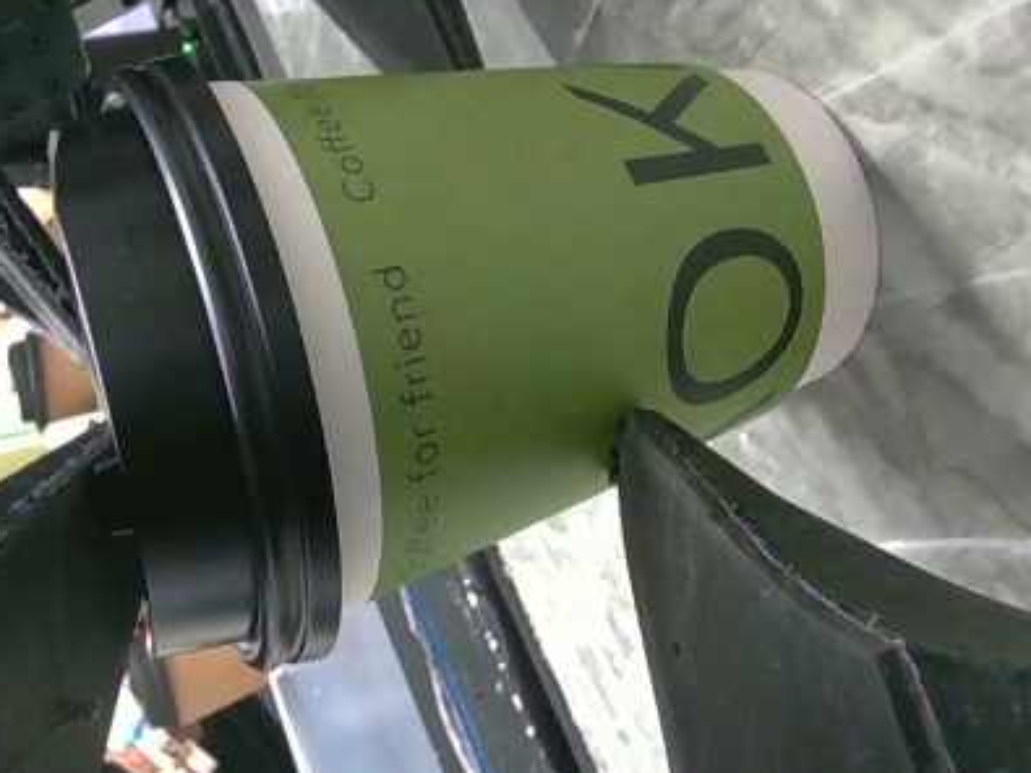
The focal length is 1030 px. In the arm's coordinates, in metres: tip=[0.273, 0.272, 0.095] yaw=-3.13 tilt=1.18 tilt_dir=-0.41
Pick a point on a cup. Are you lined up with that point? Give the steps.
Cup: at (384, 306)
Going straight down, the gripper lands at: (835, 314)
Gap right in the image ≈ 0.014 m (as if seen from straight overhead; perspective puts the point's pixel left of the landing spot)
Gap up in the image ≈ 0.028 m
Image right, in the arm's axes = (cos(yaw), sin(yaw)) = (cos(-3.13), sin(-3.13)) = (-1.000, -0.012)
Image up, in the arm's axes = (-sin(yaw), cos(yaw)) = (0.012, -1.000)
Move = gap right × image right + gap up × image up = 0.014 × (-1.000, -0.012) + 0.028 × (0.012, -1.000) = (-0.014, -0.028) m
New position = tip + move = (0.273, 0.272) + (-0.014, -0.028) = (0.259, 0.244) m
Length of the move = √((-0.014)² + (-0.028)²) = 0.031 m
Lined up (within 0.02 m)? 0.031 ≥ 0.02, so no
